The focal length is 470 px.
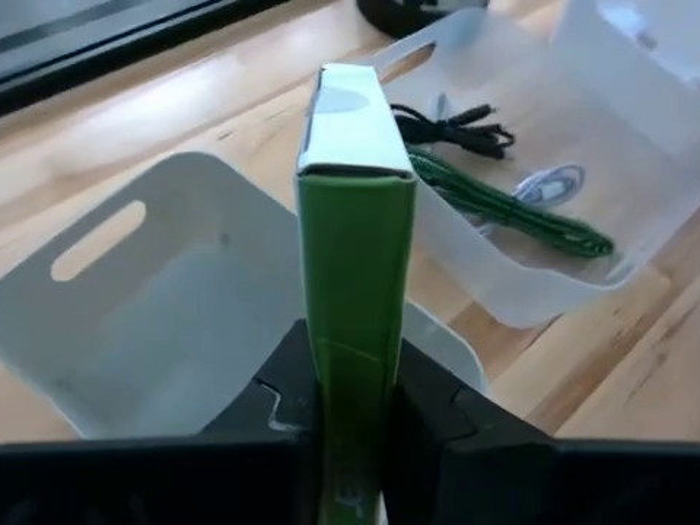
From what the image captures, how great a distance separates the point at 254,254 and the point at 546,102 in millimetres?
308

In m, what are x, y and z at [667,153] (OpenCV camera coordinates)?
(0.269, -0.092, 0.423)

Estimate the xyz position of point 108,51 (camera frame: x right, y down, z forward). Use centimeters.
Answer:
(-19.6, -17.1, 36.8)

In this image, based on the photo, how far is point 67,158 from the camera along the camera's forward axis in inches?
12.77

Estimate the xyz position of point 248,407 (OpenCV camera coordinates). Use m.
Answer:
(-0.014, 0.021, 0.066)

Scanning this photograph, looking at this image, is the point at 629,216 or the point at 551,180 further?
the point at 629,216

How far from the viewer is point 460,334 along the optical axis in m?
0.310

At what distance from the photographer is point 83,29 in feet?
1.240

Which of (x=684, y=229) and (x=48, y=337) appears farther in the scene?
(x=684, y=229)

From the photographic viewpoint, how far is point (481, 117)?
0.375 m

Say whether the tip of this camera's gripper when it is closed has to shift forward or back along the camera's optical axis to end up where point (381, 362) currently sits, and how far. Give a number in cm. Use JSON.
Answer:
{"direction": "back", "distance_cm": 4.0}

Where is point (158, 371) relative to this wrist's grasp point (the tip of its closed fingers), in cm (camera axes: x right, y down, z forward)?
(-11.1, 4.2, 15.1)

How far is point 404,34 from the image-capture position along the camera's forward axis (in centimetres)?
44.5

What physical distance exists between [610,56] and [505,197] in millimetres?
203

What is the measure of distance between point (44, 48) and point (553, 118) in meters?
0.430

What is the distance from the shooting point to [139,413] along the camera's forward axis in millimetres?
248

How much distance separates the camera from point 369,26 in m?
0.453

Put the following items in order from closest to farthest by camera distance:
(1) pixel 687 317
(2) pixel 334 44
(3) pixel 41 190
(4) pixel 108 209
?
(4) pixel 108 209 → (3) pixel 41 190 → (1) pixel 687 317 → (2) pixel 334 44

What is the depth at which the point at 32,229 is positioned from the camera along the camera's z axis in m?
0.293

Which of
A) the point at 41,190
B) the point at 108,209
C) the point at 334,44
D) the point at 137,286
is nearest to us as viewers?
the point at 108,209

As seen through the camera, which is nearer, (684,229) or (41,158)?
(41,158)

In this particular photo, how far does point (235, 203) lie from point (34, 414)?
15.9 centimetres

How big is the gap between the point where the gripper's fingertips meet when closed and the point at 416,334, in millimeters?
122

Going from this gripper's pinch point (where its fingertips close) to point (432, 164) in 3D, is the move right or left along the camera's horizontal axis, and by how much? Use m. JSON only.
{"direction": "right", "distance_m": 0.052}

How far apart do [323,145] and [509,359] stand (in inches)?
10.84

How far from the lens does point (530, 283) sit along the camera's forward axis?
27.2 cm

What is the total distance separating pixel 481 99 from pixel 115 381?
0.366m
